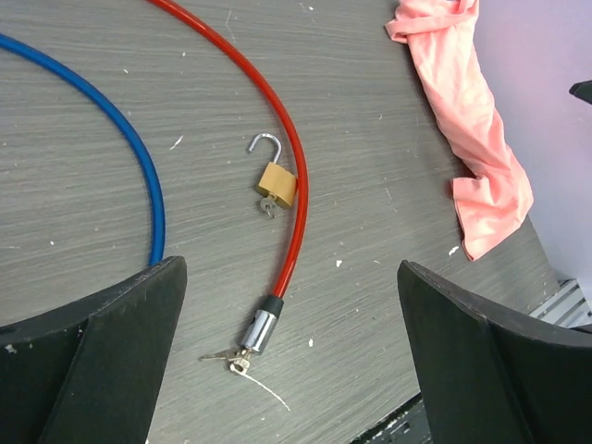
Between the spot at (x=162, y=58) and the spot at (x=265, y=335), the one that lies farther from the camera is the spot at (x=162, y=58).
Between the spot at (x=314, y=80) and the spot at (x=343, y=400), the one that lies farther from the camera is the spot at (x=314, y=80).
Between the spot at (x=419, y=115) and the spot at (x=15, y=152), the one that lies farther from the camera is the spot at (x=419, y=115).
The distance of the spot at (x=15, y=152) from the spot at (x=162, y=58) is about 190 mm.
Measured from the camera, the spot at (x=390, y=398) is 442 mm away.
